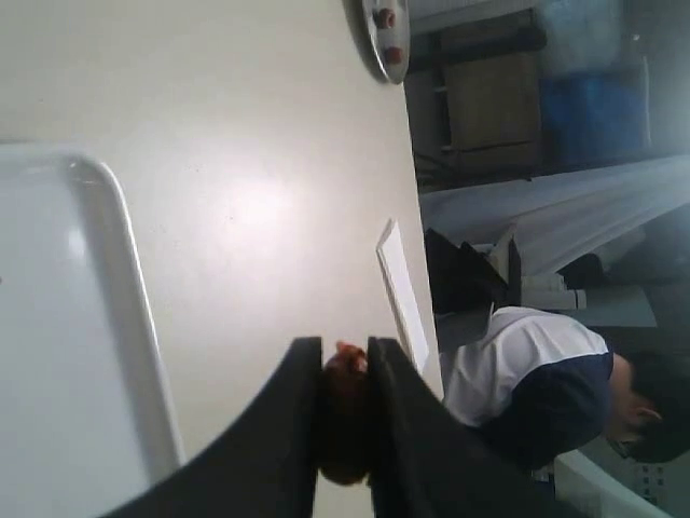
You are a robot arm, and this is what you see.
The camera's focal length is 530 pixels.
1. camera to the small round grey dish at x=383, y=32 distance pls
69.1 centimetres.
2. Is pixel x=643, y=89 nearer the camera than pixel x=294, y=288, or is it the reverse?
Pixel x=294, y=288.
3. Please tell me the depth of pixel x=285, y=253 as seen from the camera.
43.3 centimetres.
4. depth check: pixel x=579, y=70 vs pixel x=342, y=141, which is farther
Pixel x=579, y=70.
5. Less than 470 centimetres between the lens and pixel x=512, y=63?
Yes.
6. What is the depth value of pixel x=272, y=99?
43.0 centimetres.
